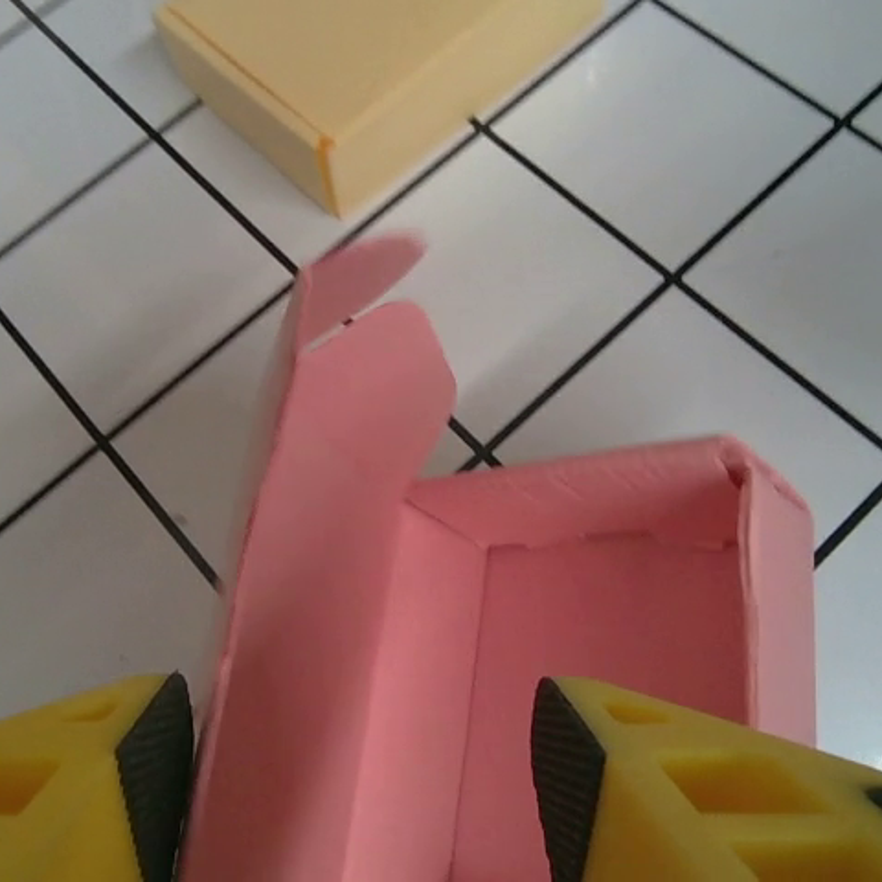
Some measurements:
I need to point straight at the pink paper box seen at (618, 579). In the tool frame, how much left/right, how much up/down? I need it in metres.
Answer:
right: 0.071 m and down: 0.049 m
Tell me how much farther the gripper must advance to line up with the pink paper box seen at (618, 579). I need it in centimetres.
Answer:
about 9.3 cm
